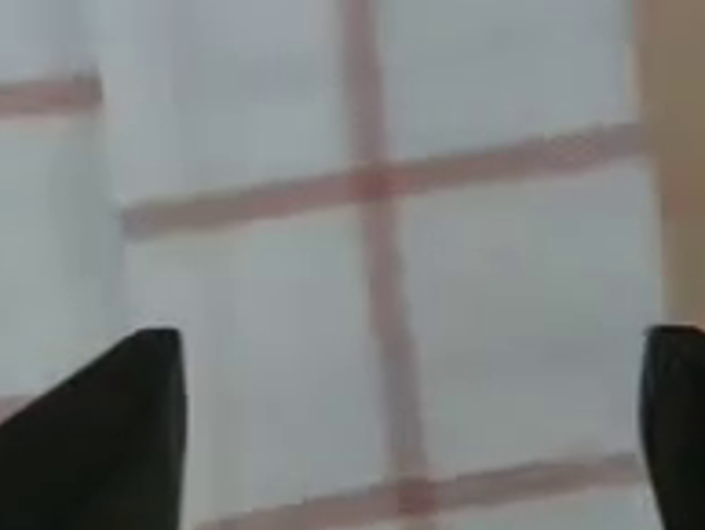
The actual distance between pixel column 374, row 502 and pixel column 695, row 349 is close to 12 cm.
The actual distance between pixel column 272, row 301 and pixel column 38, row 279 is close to 5 cm.
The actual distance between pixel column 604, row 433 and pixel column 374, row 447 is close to 4 cm.
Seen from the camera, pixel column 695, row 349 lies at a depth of 10 cm.
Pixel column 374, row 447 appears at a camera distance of 22 cm.
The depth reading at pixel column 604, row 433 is 22 cm.
